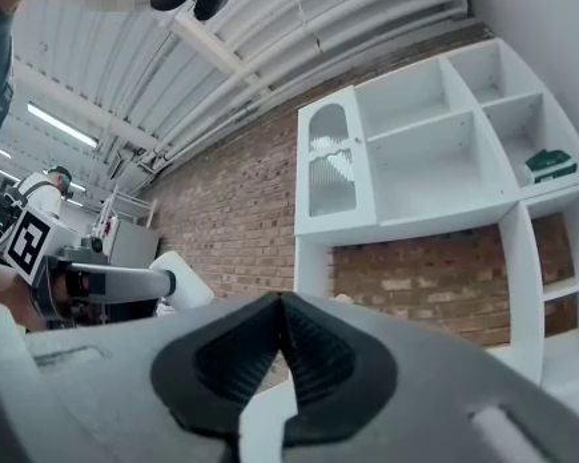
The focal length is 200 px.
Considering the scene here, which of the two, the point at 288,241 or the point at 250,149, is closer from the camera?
the point at 288,241

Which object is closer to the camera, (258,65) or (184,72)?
(258,65)

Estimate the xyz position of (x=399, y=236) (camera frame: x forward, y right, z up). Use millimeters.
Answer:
(725, 421, -30)

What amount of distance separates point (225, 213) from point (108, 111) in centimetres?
247.4

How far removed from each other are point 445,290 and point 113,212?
3229 millimetres

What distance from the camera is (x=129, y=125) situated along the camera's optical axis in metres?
2.137

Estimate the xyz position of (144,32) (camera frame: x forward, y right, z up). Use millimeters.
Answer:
(997, -1346, 1716)

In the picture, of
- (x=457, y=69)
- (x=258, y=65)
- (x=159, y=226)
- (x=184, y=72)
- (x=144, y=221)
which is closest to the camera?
(x=457, y=69)

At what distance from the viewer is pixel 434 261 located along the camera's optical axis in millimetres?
732

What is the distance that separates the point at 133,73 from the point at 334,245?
8.596 ft

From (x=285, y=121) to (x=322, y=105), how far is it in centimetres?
72.6

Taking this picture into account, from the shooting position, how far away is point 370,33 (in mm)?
877

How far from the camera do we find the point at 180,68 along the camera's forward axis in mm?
1447

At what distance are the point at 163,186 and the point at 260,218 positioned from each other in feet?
7.758

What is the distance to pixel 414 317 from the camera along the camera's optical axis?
29.04 inches

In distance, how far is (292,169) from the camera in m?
1.305

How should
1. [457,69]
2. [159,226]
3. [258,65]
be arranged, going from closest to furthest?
[457,69] → [258,65] → [159,226]

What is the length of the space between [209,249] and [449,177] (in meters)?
1.679

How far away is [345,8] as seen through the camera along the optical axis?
0.716 metres

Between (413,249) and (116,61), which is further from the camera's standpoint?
(116,61)

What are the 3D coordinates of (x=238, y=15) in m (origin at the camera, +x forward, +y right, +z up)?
(1.003, -0.413, 1.703)

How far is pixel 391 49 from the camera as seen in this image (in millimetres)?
986

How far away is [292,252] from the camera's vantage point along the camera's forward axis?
1.162 metres
